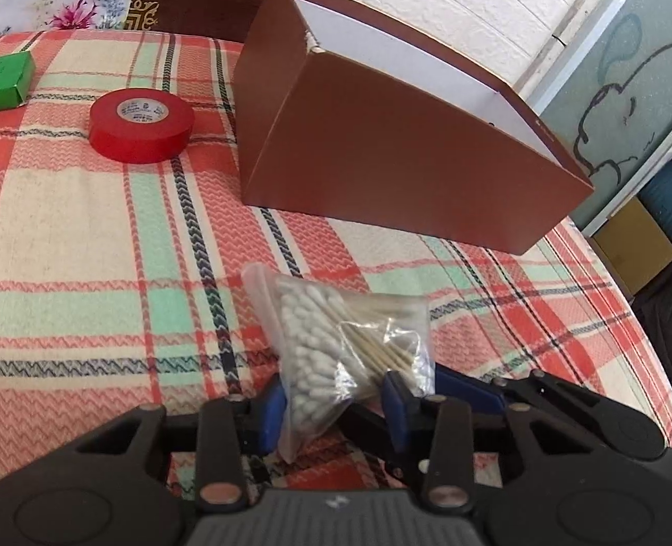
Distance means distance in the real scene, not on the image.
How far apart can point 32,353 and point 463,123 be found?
0.234m

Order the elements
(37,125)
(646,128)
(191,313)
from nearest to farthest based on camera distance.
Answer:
(191,313) < (37,125) < (646,128)

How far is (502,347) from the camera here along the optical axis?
23.5 centimetres

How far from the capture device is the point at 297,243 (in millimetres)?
217

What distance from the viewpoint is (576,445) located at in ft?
0.225

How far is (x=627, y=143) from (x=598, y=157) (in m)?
0.165

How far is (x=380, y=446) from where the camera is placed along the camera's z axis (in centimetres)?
13.0

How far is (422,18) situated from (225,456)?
61.0cm

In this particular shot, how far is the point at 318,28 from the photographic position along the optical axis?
291 millimetres

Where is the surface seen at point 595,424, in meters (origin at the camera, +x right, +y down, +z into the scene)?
(0.121, 0.069, 0.138)

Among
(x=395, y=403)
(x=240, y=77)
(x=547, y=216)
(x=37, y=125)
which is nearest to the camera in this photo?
(x=395, y=403)

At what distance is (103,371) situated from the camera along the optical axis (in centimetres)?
12.3

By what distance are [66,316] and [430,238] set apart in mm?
246

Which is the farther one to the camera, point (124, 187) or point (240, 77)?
point (240, 77)

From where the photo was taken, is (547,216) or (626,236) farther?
(626,236)

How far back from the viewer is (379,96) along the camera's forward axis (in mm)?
173

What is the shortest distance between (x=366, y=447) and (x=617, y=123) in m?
1.184

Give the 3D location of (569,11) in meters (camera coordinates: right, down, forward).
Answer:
(0.452, -0.516, 0.515)

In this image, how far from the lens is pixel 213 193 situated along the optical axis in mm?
213

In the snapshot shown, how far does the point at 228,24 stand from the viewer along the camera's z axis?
0.376m

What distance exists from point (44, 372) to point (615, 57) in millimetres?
1061

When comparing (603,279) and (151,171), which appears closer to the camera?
(151,171)

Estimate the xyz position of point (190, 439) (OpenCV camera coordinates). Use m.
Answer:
(-0.038, 0.043, 0.088)
